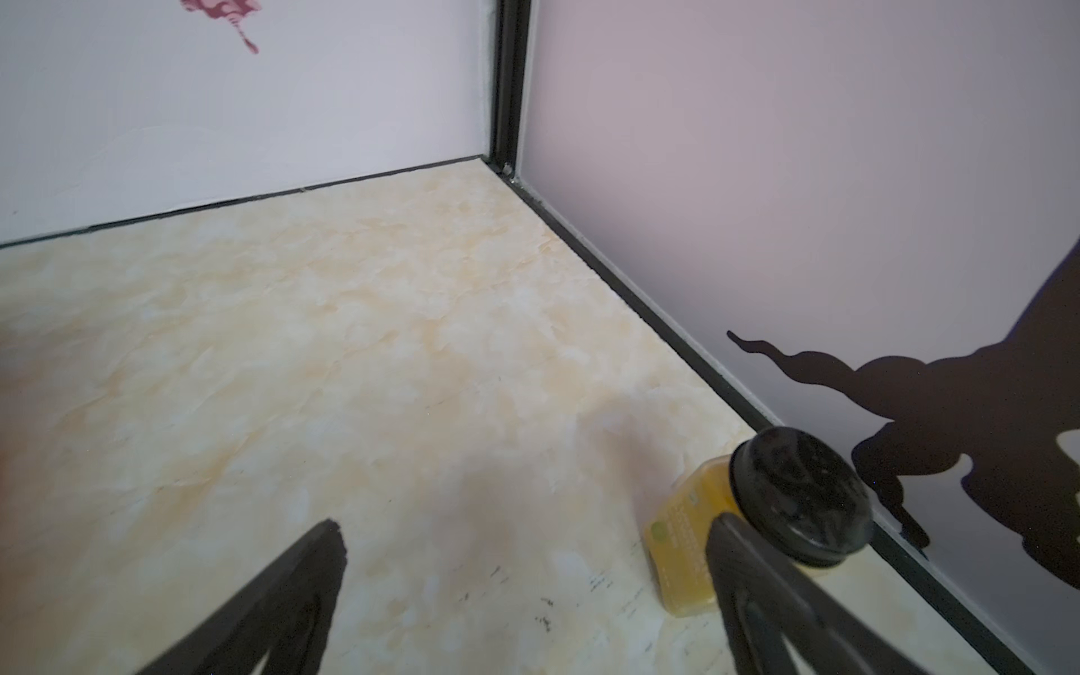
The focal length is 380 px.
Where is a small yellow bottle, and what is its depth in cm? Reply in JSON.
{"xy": [785, 481], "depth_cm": 13.7}
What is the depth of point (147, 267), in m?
0.310
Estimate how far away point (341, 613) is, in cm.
17.9
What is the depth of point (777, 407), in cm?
31.5
